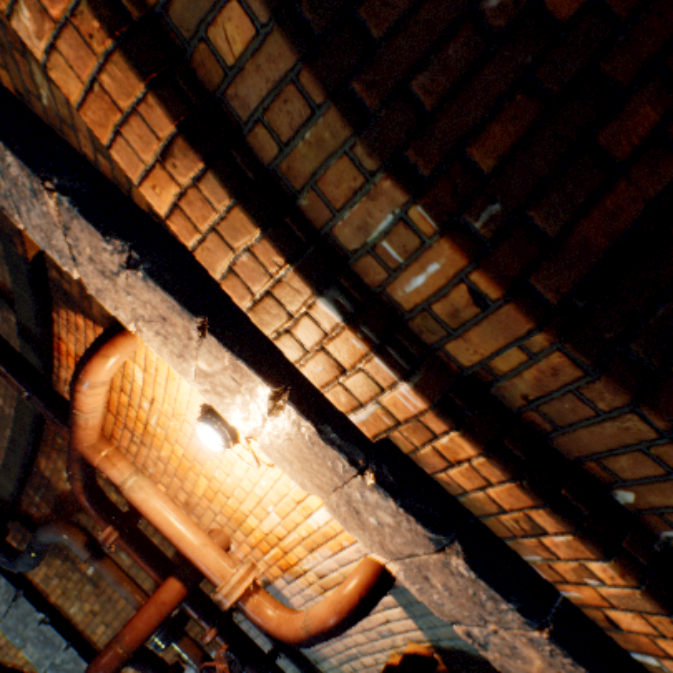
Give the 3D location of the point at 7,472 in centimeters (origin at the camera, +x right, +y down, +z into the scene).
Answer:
(-336, 140, 504)

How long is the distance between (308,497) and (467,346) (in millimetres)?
1896

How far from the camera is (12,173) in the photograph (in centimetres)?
215

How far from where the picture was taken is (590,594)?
4.77ft

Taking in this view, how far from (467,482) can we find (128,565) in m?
4.52

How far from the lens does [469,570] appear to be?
1741 mm

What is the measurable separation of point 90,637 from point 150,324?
4.98 m

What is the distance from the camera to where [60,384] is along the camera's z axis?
4.17m

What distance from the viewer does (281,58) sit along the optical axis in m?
1.06

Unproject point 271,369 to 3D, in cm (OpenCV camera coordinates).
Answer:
(-24, 13, 187)

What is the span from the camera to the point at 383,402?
57.2 inches

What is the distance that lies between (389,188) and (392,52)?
24 cm

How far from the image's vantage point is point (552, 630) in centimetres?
169

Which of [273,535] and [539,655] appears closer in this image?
[539,655]

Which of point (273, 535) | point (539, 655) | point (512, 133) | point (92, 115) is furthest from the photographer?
point (273, 535)

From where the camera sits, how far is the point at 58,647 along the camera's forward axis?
525 centimetres

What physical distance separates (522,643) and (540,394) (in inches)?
44.4

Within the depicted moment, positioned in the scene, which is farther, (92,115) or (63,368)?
(63,368)

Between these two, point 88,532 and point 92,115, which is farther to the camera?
point 88,532

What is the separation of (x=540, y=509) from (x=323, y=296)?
75cm

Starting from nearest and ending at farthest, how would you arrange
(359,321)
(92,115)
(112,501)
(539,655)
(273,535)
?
(359,321)
(92,115)
(539,655)
(273,535)
(112,501)

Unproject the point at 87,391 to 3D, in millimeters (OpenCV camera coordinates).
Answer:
(-1482, 334, 3018)

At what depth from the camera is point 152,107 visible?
3.98ft
